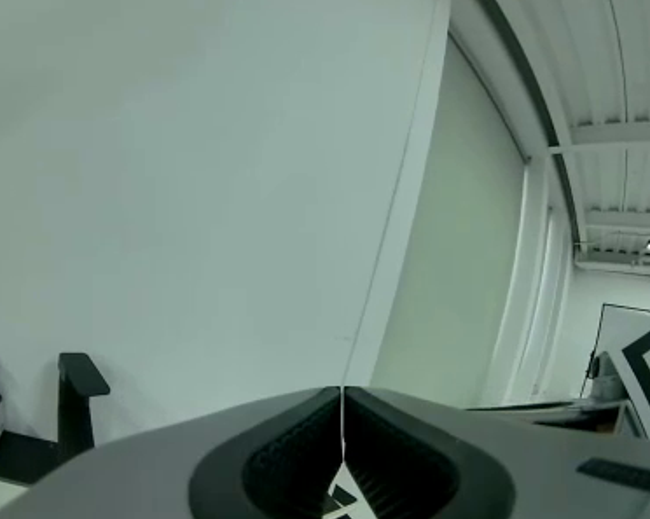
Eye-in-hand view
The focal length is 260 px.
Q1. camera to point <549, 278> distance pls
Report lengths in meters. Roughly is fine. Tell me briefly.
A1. The depth of point <549, 278> is 2.34 meters.

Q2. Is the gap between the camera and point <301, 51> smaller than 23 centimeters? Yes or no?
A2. no

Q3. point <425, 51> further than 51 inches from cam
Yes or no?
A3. no

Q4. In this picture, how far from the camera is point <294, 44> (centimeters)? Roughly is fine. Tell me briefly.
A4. The depth of point <294, 44> is 45 centimeters.

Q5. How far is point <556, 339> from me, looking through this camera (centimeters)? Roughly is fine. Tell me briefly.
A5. Point <556, 339> sits 275 centimeters from the camera.

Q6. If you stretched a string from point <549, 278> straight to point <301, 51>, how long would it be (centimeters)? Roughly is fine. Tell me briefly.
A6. Measured point to point, point <549, 278> and point <301, 51> are 322 centimeters apart.

